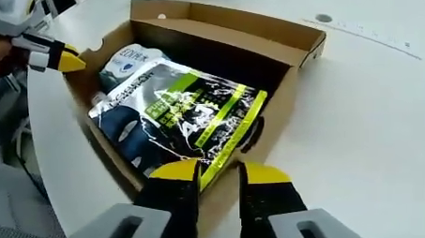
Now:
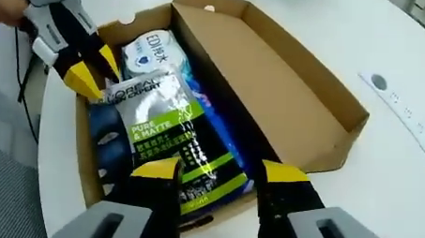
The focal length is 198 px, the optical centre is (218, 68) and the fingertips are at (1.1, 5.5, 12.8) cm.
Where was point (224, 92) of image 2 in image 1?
[205, 60]
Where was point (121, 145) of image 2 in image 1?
[143, 128]
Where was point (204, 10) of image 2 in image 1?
[158, 19]
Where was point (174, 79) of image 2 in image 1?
[163, 64]
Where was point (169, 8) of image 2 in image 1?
[130, 24]
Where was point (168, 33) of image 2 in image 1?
[136, 44]
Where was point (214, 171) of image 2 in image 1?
[228, 114]
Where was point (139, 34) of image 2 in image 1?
[111, 54]
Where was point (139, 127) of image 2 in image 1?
[153, 106]
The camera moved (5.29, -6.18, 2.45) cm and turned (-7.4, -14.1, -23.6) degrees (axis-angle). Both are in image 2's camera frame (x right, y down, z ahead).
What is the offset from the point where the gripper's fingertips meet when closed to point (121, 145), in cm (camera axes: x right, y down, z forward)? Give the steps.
Same point in image 1: (143, 128)
Lens distortion: too large to triangulate
Estimated depth ~ 15.6 cm
Right of the camera ~ -8.9 cm
Down from the camera ~ 7.0 cm
From the fingertips = (right, down, depth) - fingertips = (-8.9, 7.0, 15.6) - (1.1, 5.5, 12.8) = (-10.0, 1.5, 2.8) cm
Would closing now pinch that exact spot? no
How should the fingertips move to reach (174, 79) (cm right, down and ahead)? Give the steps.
Same point in image 1: (163, 64)
Lens distortion: small
Without the rotation = (163, 64) rotated by (7.4, 14.1, 23.6) degrees = (223, 28)
Disparity in y = 28 - 79 = -51 px
Pixels from centre = 28 - 68 = -40 px
Depth = (focal length * move down - pixels from centre * move ahead) / disparity = (198 * (-6.18) - (-40) * 2.45) / (-51) = (-1223.64 - (-98)) / (-51) = -1125.64 / (-51) = 22.1 cm
Right of the camera = (x - centre x) * depth / focal length = (174 - 218) * 22.1 / 198 = -4.9 cm
Down from the camera = (y - centre y) * depth / focal length = (79 - 68) * 22.1 / 198 = 1.2 cm
From the fingertips = (right, down, depth) - fingertips = (-4.9, 1.2, 22.1) - (1.1, 5.5, 12.8) = (-6.0, -4.3, 9.3) cm
Would closing now pinch that exact spot? no
